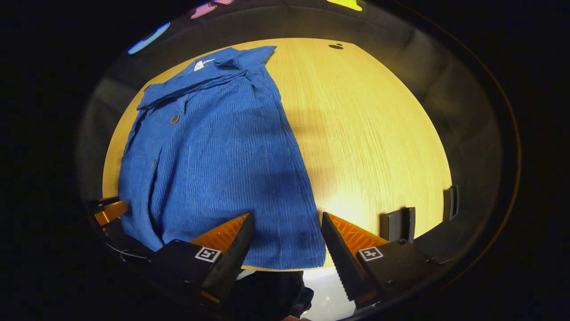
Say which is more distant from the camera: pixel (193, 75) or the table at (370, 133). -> pixel (193, 75)
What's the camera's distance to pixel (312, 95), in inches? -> 8.1 in
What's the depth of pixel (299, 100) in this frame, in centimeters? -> 20.1 cm
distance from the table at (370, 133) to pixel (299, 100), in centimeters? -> 12.1 cm
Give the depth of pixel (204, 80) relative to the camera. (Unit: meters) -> 0.202 m
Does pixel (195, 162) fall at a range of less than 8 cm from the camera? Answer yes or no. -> no
